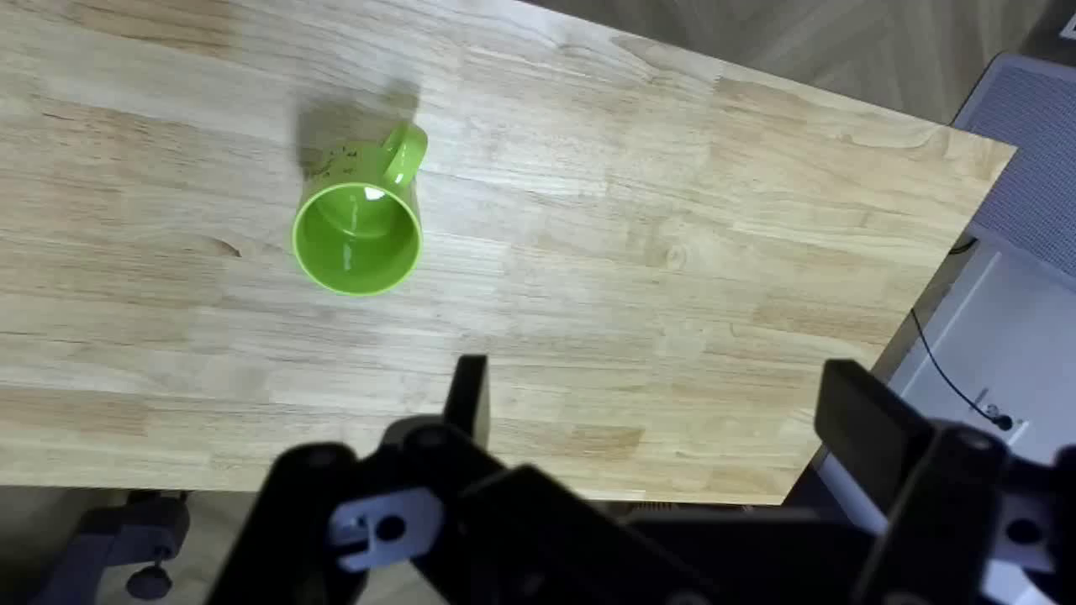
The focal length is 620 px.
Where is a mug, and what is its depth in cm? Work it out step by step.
Position in the image: (356, 229)
Edges: (354, 295), (362, 141)
Apparent size = √((362 - 354)² + (295 - 141)²) = 154 px
Actual size ≈ 11.5 cm
Distance from the camera = focal length · actual size / apparent size = 620 · 11.5 / 154 = 46.3 cm
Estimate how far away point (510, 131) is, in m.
0.497
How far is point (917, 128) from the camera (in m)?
0.575
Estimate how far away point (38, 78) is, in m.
0.412
